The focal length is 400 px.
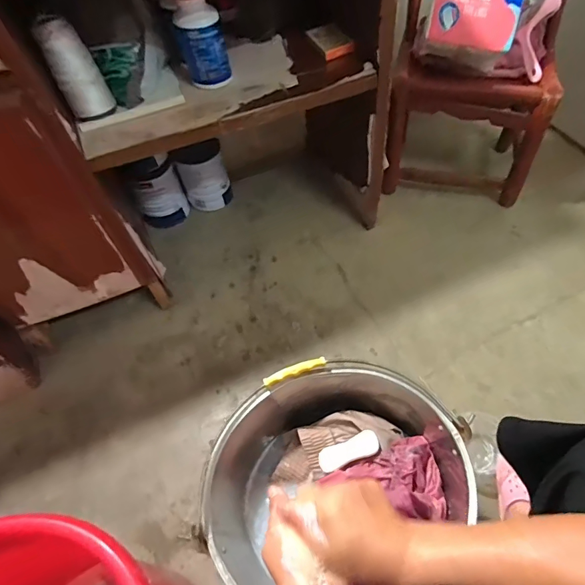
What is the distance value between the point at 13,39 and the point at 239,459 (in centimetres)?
62.9

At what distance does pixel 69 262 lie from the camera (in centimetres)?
80.0

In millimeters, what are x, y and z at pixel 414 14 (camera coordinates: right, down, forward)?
(294, -646, 1005)

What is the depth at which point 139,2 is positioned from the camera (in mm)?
803

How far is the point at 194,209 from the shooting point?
1.234 meters

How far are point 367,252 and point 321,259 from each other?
125 millimetres

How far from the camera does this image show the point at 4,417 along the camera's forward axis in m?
0.971

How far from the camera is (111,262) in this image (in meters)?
0.839

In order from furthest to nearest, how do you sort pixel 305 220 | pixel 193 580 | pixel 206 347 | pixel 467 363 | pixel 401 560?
pixel 305 220 > pixel 206 347 > pixel 467 363 > pixel 193 580 > pixel 401 560

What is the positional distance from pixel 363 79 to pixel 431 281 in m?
0.467

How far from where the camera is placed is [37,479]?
2.588 ft

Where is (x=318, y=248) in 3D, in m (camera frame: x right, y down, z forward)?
(0.076, -0.114, 1.124)

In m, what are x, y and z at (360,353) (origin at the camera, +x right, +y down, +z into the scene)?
(0.152, 0.139, 0.870)

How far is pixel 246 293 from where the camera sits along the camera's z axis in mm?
1048

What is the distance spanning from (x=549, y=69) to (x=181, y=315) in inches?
39.40

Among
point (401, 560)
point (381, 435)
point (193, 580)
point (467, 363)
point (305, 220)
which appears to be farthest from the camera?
point (305, 220)

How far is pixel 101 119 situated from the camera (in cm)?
76.8

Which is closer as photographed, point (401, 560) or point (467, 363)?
point (401, 560)

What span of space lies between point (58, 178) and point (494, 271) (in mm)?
915

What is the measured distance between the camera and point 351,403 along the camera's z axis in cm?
63.4

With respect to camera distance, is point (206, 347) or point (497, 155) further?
point (497, 155)

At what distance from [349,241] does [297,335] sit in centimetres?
32.6

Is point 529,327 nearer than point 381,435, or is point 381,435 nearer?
point 381,435
